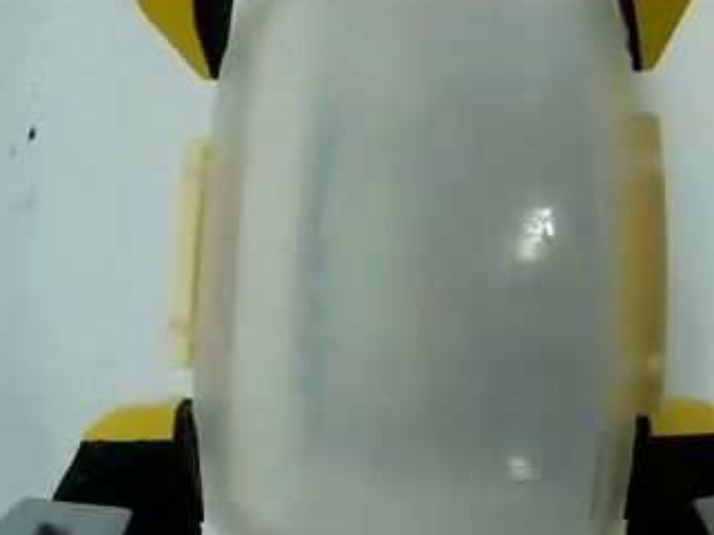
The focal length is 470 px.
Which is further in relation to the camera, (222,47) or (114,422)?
(222,47)

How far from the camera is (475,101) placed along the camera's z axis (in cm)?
14.4

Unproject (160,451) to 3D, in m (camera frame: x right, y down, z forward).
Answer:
(-0.039, 0.037, 0.082)

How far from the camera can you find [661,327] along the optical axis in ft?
0.44

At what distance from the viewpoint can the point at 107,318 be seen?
0.24 metres

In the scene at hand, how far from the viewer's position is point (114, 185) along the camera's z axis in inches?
9.44

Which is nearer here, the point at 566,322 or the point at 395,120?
the point at 566,322

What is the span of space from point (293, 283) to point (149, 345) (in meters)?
0.11

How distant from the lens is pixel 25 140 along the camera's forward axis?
292 millimetres

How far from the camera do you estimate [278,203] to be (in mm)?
172

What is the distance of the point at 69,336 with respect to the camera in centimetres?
25.2

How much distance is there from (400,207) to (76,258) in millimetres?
211

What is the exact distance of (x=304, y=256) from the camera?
0.547 feet

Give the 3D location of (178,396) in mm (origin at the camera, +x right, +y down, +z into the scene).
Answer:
(-88, 65, 215)

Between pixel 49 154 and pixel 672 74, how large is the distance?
0.36 metres

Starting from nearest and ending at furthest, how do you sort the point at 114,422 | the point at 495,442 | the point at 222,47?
the point at 114,422
the point at 222,47
the point at 495,442

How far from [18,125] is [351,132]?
1.040ft
